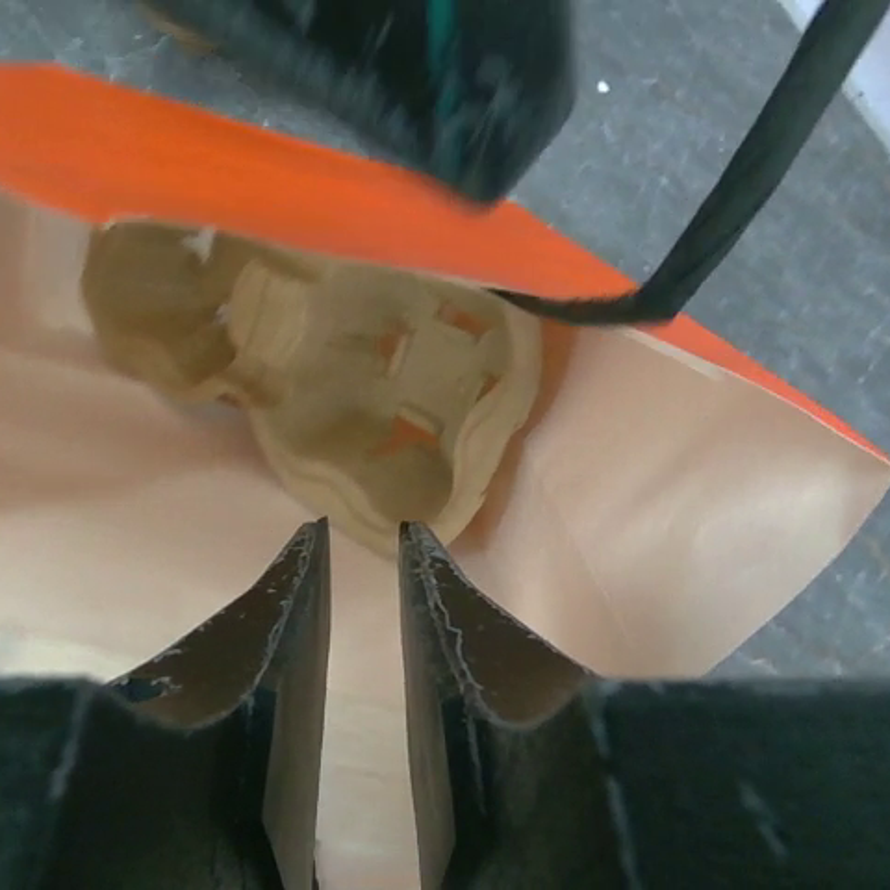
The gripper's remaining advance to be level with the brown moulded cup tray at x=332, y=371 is 13.6 cm.
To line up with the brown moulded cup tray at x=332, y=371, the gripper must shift left.
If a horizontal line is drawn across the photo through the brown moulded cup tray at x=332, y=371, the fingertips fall below it.
